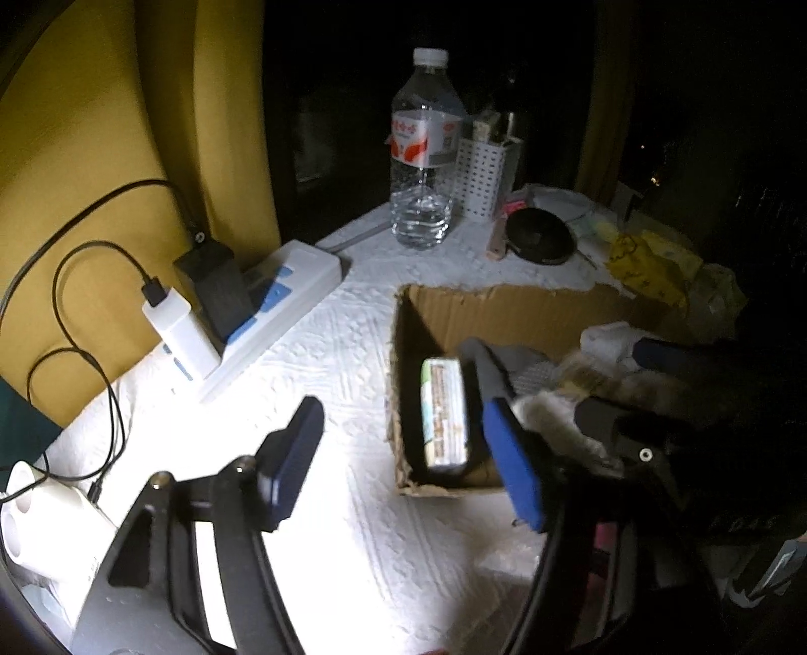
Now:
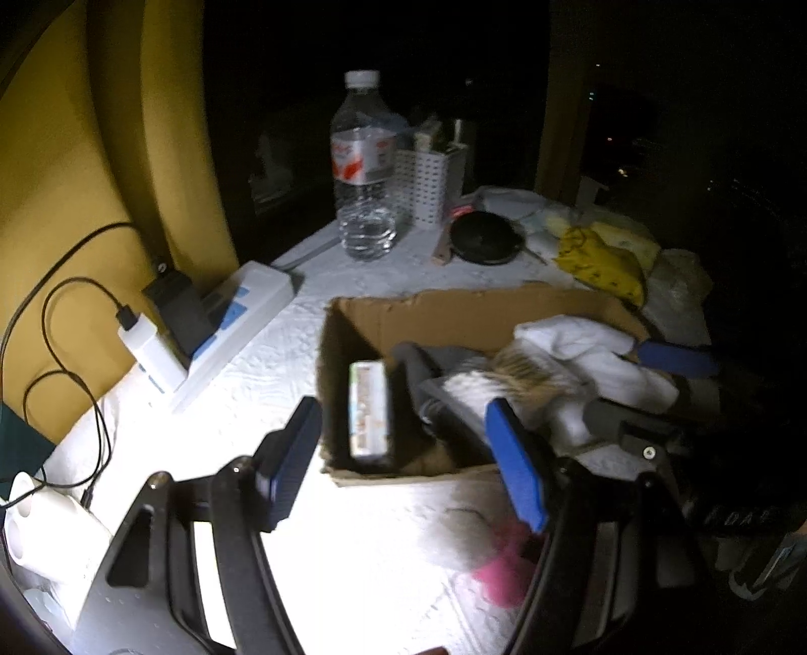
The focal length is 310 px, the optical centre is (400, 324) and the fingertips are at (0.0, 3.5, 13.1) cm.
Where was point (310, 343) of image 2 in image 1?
[362, 333]
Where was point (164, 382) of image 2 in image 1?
[193, 368]
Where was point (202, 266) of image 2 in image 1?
[242, 240]
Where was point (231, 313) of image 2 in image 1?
[273, 294]
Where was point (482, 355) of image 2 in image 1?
[548, 359]
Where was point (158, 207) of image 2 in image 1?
[199, 168]
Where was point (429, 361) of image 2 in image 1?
[497, 361]
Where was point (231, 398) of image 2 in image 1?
[270, 389]
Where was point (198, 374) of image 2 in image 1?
[233, 360]
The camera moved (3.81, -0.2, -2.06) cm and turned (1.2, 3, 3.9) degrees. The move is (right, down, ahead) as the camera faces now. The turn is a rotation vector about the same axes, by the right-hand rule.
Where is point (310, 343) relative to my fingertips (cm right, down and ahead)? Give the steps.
Same point in image 1: (362, 333)
Lens distortion: too large to triangulate
Depth by eye ≈ 27.9 cm
Right of the camera ≈ -8.4 cm
Down from the camera ≈ 1.7 cm
Offset = (right, down, depth) − fingertips = (-8.4, 1.7, 27.9) − (0.0, 3.5, 13.1) = (-8.4, -1.8, 14.8) cm
Between the fingers? no
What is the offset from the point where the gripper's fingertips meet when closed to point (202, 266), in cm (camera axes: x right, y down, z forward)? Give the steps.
Same point in image 1: (242, 240)
Lens distortion: too large to triangulate
Depth by eye ≈ 25.6 cm
Right of the camera ≈ -19.6 cm
Down from the camera ≈ -5.7 cm
Offset = (right, down, depth) − fingertips = (-19.6, -5.7, 25.6) − (0.0, 3.5, 13.1) = (-19.6, -9.2, 12.5) cm
Between the fingers? no
